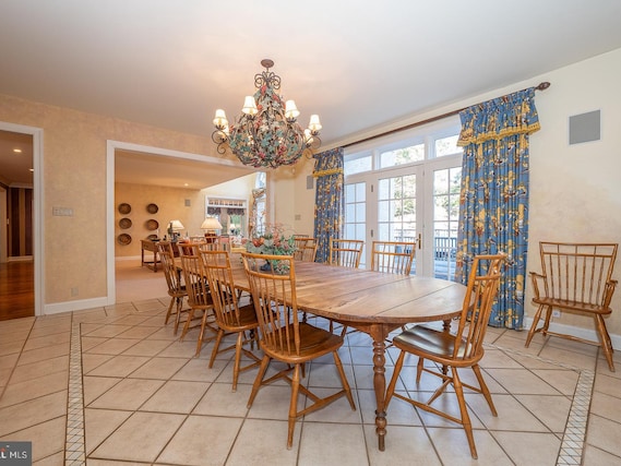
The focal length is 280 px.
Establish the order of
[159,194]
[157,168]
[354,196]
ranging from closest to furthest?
[354,196] < [157,168] < [159,194]

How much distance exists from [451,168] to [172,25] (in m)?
3.23

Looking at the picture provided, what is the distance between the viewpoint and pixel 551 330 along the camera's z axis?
9.38 feet

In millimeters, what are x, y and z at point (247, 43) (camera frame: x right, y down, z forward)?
(-519, -1551, 2295)

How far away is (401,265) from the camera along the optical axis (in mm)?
3001

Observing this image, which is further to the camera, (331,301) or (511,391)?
(511,391)

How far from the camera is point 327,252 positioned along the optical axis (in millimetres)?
4870

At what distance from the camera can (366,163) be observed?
15.4 feet

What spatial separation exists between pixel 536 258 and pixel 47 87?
5.48m

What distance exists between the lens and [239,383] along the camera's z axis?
6.50ft

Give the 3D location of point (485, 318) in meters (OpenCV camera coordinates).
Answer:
(0.87, 0.42, 1.42)

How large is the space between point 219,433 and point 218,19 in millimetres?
2673

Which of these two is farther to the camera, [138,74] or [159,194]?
[159,194]

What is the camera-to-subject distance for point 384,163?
439 centimetres

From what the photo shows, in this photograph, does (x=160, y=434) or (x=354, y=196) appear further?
(x=354, y=196)

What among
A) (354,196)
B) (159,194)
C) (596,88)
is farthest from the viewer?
(159,194)

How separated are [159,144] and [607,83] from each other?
17.1 ft

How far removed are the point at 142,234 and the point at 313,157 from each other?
7.37 m

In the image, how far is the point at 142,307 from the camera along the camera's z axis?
12.4ft

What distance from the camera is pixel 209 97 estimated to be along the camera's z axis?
3253mm

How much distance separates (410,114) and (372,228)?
1.70 meters

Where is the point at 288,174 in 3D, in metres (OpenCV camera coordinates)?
(-0.45, -1.21, 5.76)

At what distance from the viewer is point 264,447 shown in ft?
4.56
